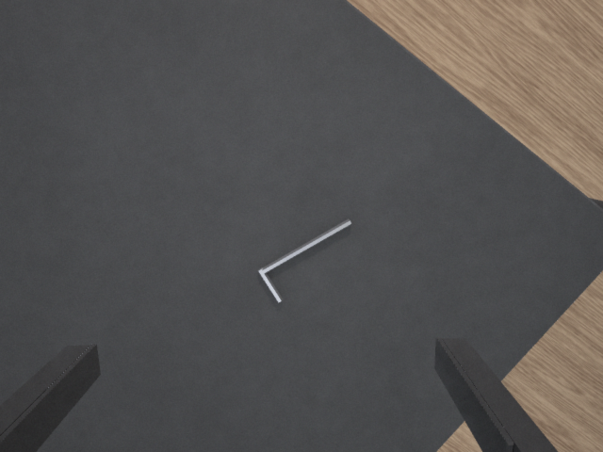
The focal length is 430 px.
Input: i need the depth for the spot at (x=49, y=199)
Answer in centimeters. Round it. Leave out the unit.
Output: 32
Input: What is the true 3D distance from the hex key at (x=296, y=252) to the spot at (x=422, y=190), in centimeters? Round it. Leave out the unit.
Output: 11
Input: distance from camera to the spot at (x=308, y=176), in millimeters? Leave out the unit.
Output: 317
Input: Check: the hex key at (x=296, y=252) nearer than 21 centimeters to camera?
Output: No.
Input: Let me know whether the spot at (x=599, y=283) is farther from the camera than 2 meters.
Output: No.
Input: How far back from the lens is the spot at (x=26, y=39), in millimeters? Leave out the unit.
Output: 295
